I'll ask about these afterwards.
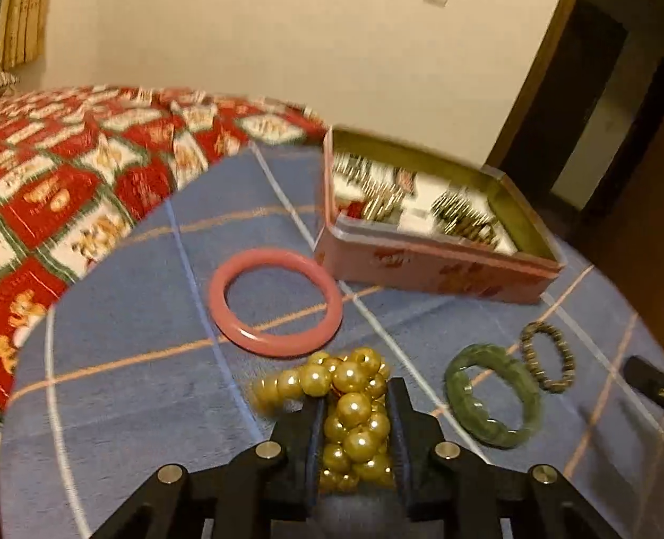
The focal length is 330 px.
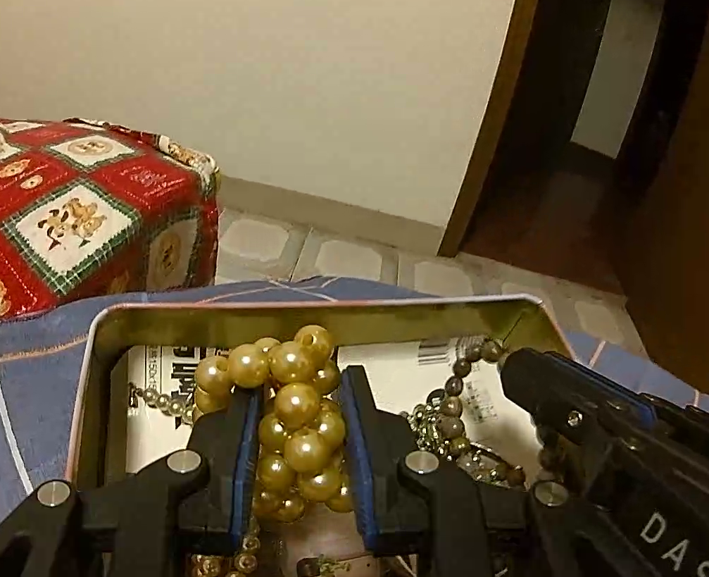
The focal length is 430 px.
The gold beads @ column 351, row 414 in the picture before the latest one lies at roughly 90mm from the camera.
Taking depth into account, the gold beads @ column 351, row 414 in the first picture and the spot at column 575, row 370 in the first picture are 216mm apart.
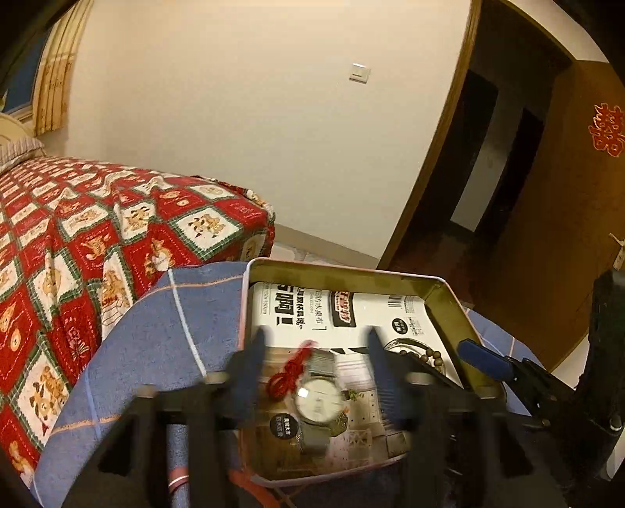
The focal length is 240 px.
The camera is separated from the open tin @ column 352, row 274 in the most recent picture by 205mm.
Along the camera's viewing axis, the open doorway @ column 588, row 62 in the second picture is 2246mm out.
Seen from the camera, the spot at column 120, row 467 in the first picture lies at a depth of 93mm.
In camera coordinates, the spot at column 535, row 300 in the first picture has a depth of 241mm.
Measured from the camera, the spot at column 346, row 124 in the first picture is 1320mm away.
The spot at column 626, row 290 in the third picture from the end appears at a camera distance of 979mm.
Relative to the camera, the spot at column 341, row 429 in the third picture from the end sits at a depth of 94mm.
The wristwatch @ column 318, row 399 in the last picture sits 136mm from the camera.
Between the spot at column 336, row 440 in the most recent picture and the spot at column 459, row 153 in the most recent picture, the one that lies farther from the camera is the spot at column 459, row 153 in the most recent picture.
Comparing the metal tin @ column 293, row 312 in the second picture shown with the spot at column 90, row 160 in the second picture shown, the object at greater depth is the spot at column 90, row 160 in the second picture shown.
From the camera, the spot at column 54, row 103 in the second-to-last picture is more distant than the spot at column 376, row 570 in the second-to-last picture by 1012mm.
